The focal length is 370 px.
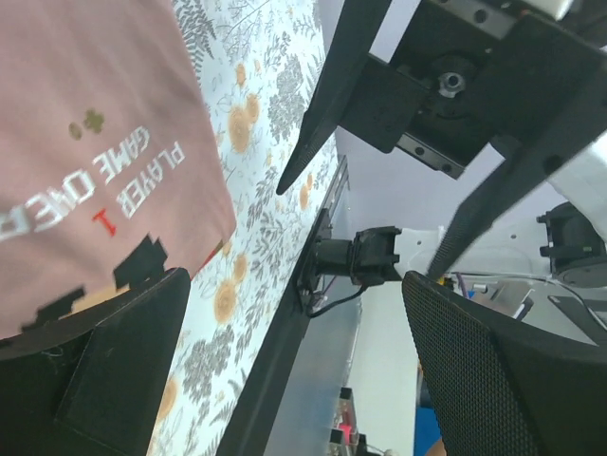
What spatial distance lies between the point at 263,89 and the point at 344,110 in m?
0.223

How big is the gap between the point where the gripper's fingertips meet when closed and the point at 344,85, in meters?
0.103

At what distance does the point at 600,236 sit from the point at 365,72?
13.60 inches

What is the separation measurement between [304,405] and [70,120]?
586 mm

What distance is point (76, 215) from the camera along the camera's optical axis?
0.564 feet

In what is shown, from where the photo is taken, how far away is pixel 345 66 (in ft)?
0.604

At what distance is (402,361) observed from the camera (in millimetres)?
2704

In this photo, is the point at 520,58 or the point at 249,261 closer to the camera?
the point at 520,58

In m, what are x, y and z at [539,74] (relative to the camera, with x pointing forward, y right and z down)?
(0.172, 0.114, -0.073)

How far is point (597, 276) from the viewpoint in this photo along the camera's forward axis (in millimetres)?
420

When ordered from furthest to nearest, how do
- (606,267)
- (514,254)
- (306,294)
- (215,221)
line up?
(306,294) > (514,254) > (606,267) > (215,221)

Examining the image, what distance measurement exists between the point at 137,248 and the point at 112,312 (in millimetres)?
113

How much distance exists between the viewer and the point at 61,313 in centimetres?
16.6

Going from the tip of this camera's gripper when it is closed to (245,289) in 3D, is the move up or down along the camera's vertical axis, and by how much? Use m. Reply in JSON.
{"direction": "down", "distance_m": 0.044}

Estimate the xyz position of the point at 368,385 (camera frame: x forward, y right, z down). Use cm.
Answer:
(251.8, 49.2, 104.3)

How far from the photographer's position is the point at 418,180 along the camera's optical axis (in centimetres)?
81.9

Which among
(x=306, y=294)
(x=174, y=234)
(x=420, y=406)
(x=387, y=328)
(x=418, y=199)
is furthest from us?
(x=387, y=328)

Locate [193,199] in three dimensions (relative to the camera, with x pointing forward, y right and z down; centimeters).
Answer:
(24.9, -6.8, -2.2)

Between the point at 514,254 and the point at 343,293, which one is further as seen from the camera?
the point at 343,293

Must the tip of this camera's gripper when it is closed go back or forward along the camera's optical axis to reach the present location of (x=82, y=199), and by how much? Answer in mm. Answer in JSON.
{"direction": "forward", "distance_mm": 26}

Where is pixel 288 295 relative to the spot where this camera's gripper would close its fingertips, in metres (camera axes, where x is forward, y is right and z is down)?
(0.384, -0.009, 0.074)

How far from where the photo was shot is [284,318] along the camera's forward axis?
520 mm

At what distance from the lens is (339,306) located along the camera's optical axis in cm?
85.5

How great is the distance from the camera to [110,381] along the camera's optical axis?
0.090 m

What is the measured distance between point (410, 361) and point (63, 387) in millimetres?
2929

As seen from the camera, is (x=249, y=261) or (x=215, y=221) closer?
(x=215, y=221)

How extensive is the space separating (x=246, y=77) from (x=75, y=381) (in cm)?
36.4
